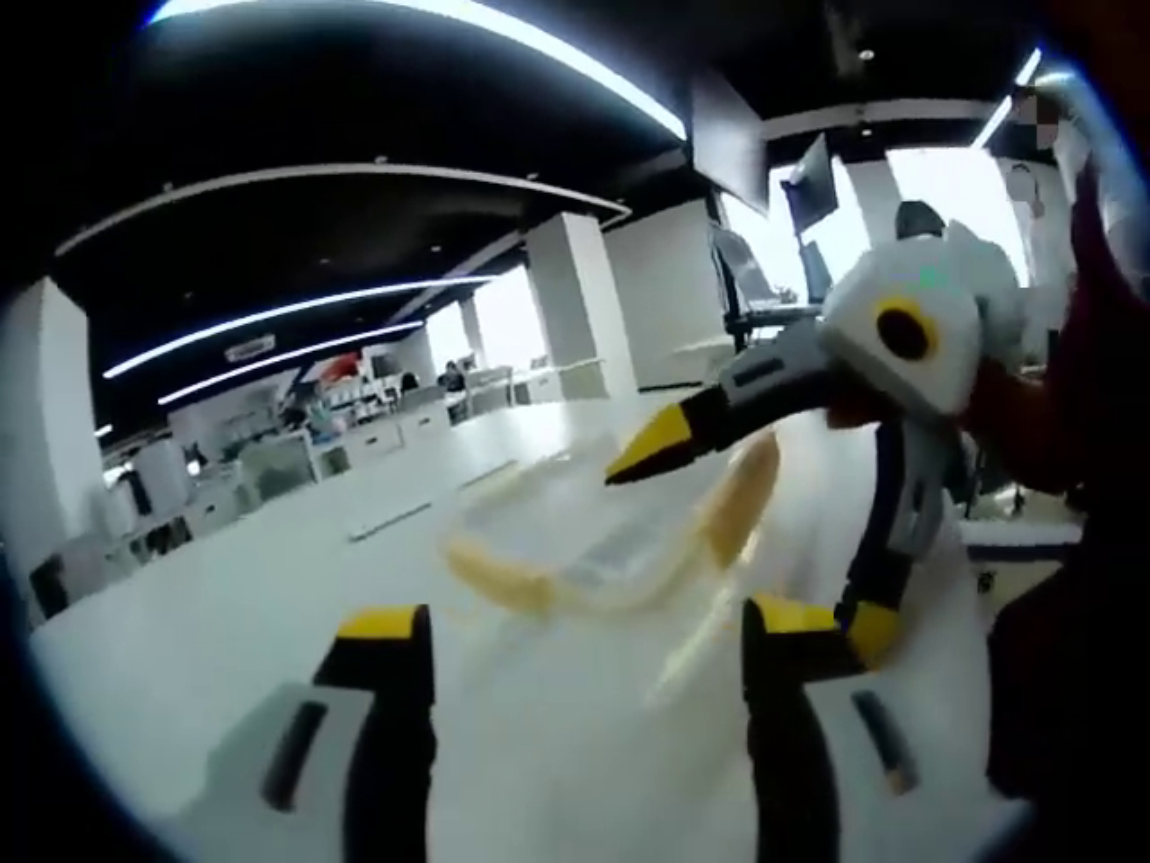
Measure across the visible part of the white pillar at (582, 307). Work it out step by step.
Actual size ≈ 105.4 cm
Edge pixels: (542, 318), (618, 298)
Size in the image = √((618 − 542)² + (318 − 298)²) = 79 px
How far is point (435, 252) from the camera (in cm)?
451.4
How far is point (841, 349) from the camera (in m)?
0.13
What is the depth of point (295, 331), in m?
4.85
